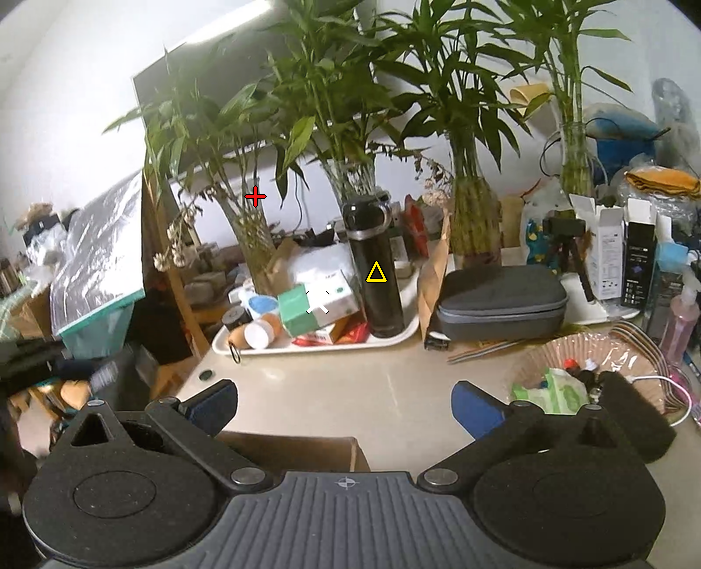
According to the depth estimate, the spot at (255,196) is 0.681 m from the camera.
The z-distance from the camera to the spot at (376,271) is 0.520 m.
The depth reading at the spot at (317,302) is 0.569 m.
